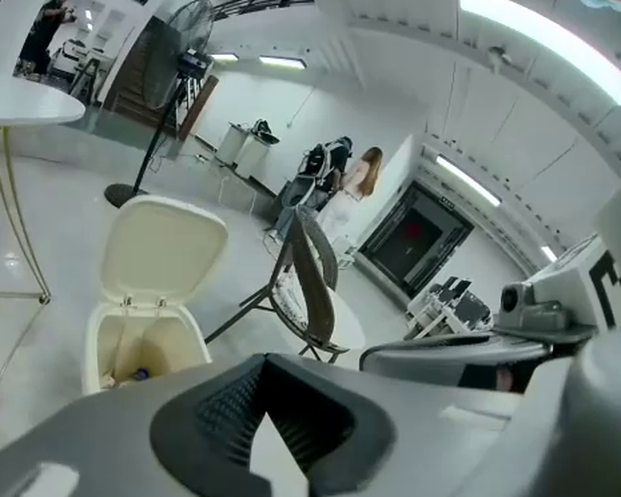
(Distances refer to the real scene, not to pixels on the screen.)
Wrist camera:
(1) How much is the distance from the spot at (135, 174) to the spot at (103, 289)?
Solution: 1.86 metres
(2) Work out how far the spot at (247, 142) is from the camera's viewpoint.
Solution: 3.89 metres
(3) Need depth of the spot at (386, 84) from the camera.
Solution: 3.14 metres
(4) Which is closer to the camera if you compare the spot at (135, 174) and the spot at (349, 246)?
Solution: the spot at (135, 174)
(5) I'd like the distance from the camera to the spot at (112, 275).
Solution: 0.23 metres
